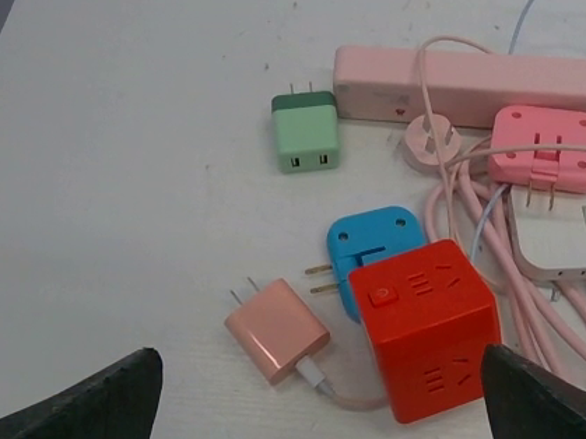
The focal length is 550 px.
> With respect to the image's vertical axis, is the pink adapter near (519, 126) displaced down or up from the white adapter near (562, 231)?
Up.
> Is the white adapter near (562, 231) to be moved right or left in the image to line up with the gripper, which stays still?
Left.
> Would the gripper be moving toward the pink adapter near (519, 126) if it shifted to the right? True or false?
True.
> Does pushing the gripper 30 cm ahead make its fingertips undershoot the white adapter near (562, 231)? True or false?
False.
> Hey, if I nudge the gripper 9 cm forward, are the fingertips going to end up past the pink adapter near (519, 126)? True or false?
False.
